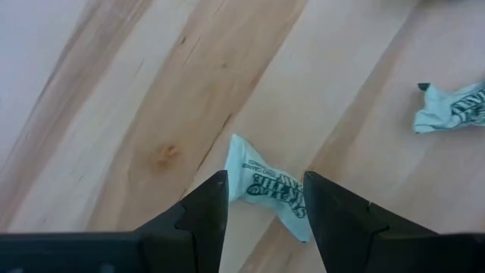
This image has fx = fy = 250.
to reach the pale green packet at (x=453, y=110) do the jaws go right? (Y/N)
Y
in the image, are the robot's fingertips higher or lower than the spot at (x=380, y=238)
higher
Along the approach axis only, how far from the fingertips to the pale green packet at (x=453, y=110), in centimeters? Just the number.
1.3
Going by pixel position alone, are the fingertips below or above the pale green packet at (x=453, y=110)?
below
